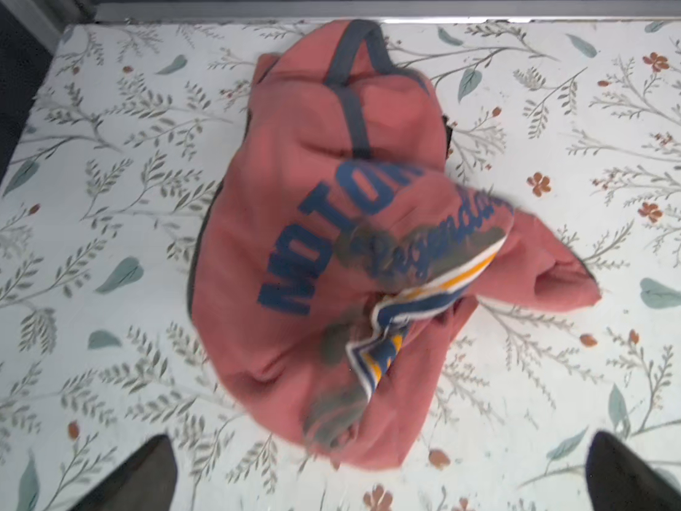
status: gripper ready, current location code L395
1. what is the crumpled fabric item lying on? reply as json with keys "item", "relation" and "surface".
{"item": "crumpled fabric item", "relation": "on", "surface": "white surface with a leaf and flower pattern"}
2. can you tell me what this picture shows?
a crumpled red garment with blue lettering and striped trim lies on a white surface printed with leaves and small flowers, with dark blurry gripper tips at the bottom corners.
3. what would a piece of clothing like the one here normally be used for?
it's normally worn on the body to cover it and keep it warm.
4. From the camera, how far is the cloth near x=332, y=247?
8 in
5. distance from camera to point x=362, y=56?
11 in
6. Can you tell how far point x=380, y=68 is from the camera?
11 in
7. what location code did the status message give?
it's L395
